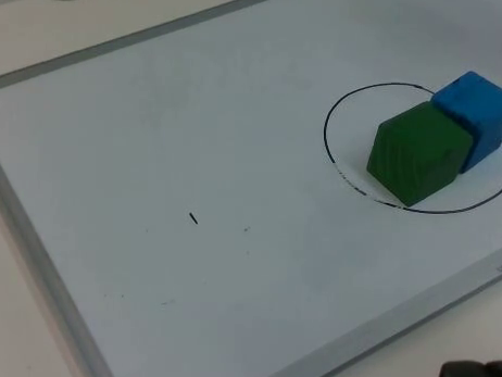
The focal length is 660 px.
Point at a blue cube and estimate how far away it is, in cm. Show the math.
Pixel: (474, 101)
Edge pixels: (454, 82), (498, 147)
Size in pixels = sqrt((498 - 454)**2 + (147 - 82)**2) = 78 px
Actual size ~ 6.5 cm
Distance = focal length * actual size / size in pixels = 660 * 6.5 / 78 = 55.0 cm
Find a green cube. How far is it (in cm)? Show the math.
Pixel: (421, 149)
Edge pixels: (386, 186), (449, 117)
Size in pixels = sqrt((449 - 386)**2 + (186 - 117)**2) = 93 px
Actual size ~ 6.8 cm
Distance = focal length * actual size / size in pixels = 660 * 6.8 / 93 = 48.3 cm
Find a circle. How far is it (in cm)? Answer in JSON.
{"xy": [353, 172], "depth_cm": 53.6}
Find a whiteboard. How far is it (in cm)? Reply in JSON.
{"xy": [215, 269], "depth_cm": 47.2}
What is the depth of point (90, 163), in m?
0.54
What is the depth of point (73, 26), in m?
0.68
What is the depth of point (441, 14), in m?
0.68
